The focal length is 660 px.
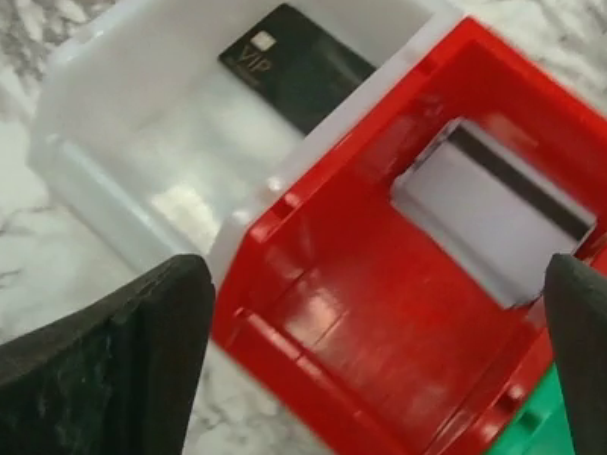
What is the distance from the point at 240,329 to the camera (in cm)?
28.5

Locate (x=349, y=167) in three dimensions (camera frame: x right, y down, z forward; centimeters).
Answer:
(2.0, -2.5, 27.3)

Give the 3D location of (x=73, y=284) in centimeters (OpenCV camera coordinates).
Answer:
(-11.2, 2.7, 34.7)

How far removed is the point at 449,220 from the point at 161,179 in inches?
5.96

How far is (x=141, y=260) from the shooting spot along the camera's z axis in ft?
1.030

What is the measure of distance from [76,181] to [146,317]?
0.218 meters

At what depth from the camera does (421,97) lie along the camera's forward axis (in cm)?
28.1

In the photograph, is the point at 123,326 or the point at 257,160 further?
the point at 257,160

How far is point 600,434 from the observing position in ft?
0.346

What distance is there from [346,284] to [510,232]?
85mm

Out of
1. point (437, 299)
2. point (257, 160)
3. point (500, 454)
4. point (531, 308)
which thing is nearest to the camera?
point (500, 454)

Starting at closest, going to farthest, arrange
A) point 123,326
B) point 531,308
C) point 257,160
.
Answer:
point 123,326 → point 531,308 → point 257,160

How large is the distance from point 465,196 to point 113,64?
0.178 meters

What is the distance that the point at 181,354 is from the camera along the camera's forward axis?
0.134m

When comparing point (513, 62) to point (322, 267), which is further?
point (322, 267)

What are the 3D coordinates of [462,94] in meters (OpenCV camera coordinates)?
(0.078, -0.066, 0.315)

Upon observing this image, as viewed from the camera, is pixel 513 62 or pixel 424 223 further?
pixel 424 223

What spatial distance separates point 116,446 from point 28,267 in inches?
10.52

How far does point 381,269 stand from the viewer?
329 millimetres

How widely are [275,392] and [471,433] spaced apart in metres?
0.088

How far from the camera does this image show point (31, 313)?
34.4cm

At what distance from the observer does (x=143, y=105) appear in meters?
0.350

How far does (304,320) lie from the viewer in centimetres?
32.2
